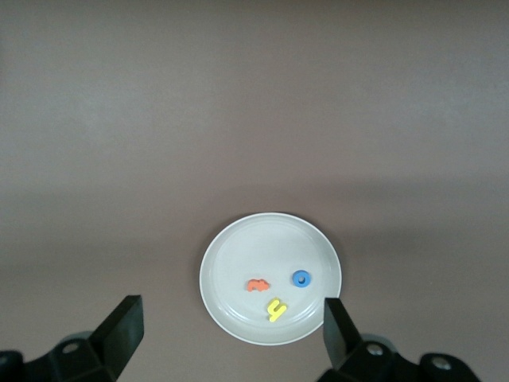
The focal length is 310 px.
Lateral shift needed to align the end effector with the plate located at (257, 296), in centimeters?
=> 1.5 centimeters to the right.
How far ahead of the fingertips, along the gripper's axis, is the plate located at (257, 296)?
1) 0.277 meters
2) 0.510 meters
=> 1
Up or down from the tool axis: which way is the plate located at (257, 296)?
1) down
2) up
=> 1
